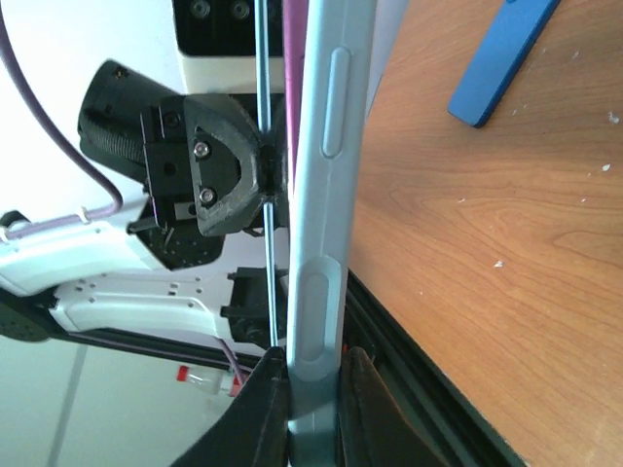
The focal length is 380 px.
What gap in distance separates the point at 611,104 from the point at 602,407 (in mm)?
173

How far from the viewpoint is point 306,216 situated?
6.9 centimetres

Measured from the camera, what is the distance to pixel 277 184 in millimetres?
126

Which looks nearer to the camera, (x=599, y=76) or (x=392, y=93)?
(x=599, y=76)

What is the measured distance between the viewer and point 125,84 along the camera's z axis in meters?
0.24

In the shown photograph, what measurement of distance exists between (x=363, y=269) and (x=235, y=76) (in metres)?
0.35

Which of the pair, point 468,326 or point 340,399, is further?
point 468,326

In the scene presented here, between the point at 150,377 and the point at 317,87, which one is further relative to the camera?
the point at 150,377

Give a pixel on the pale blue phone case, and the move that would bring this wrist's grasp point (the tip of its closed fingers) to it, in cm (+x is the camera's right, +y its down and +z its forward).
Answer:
[326,215], offset (0.1, -3.6, -2.6)

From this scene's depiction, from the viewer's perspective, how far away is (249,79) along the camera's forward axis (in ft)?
0.63

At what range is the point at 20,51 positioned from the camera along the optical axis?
0.60 meters

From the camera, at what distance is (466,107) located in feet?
1.18

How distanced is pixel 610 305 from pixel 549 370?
0.05 meters

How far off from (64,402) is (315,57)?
100.6 cm

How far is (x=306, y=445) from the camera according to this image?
79 mm

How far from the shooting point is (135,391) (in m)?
0.83

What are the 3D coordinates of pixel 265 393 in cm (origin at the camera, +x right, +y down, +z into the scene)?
(-0.8, 2.9, 6.8)

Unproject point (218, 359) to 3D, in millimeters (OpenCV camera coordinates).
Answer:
(-187, 259, 769)

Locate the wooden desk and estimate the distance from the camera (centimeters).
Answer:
(487, 253), 29.3 centimeters
